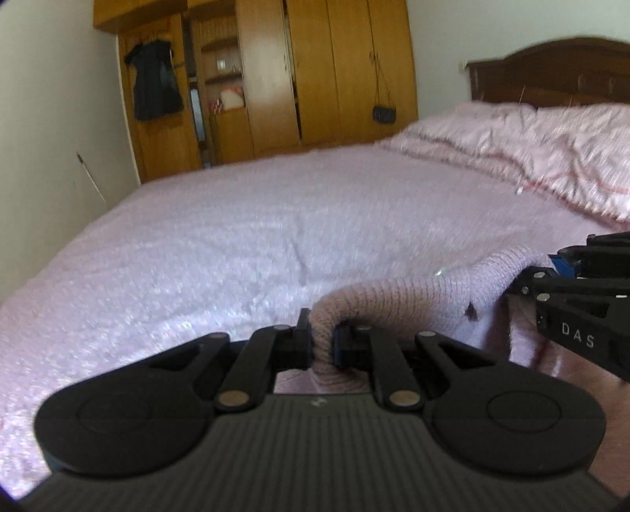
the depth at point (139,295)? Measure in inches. It's roughly 16 in from the lens.
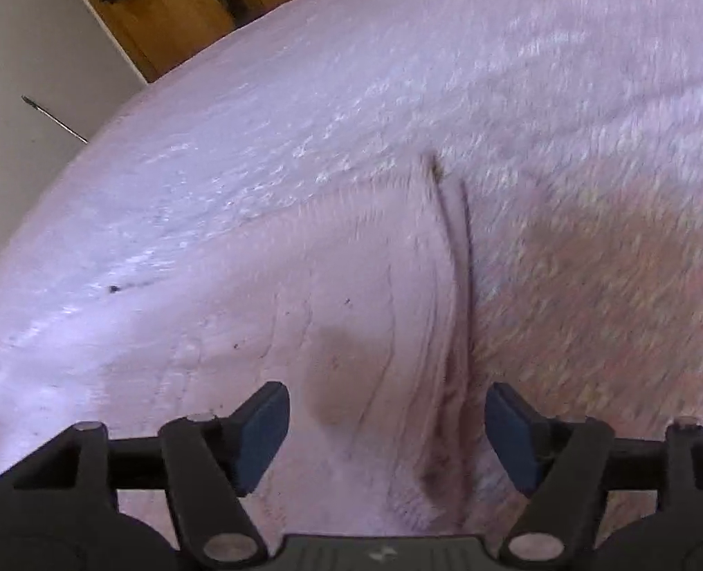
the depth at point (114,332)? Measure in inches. It's roughly 16 in from the lens.
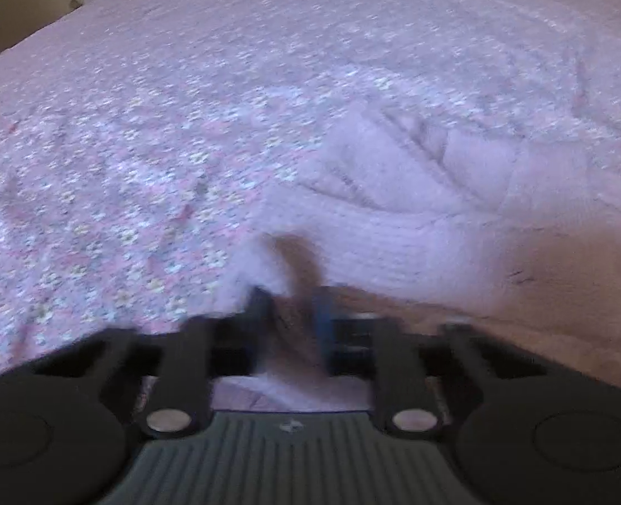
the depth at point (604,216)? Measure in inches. It's roughly 8 in from the lens.
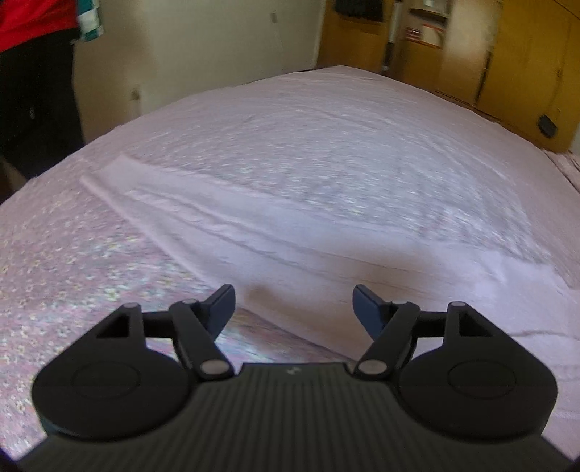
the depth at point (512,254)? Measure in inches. It's roughly 11 in from the lens.
